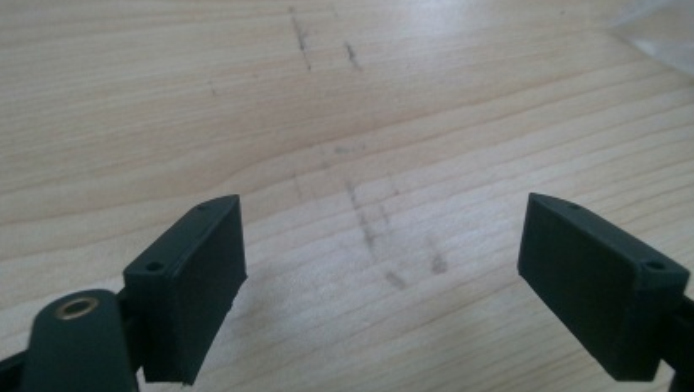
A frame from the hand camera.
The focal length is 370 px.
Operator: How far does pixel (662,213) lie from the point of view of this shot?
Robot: 5.9 inches from the camera.
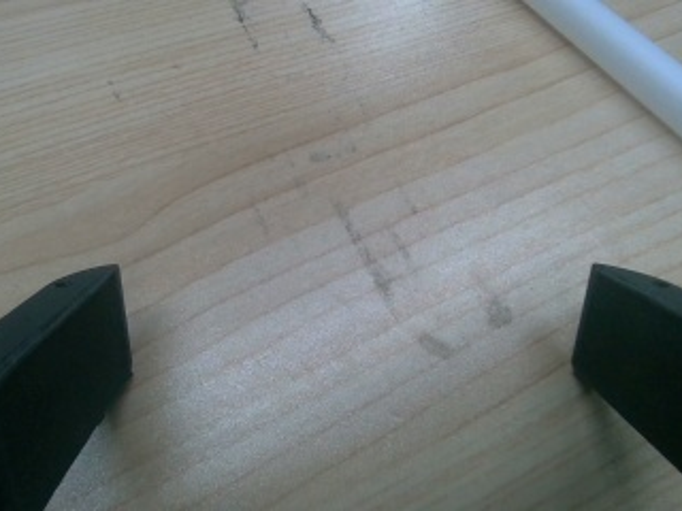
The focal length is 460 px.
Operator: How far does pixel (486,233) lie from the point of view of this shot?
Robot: 4.7 inches from the camera.
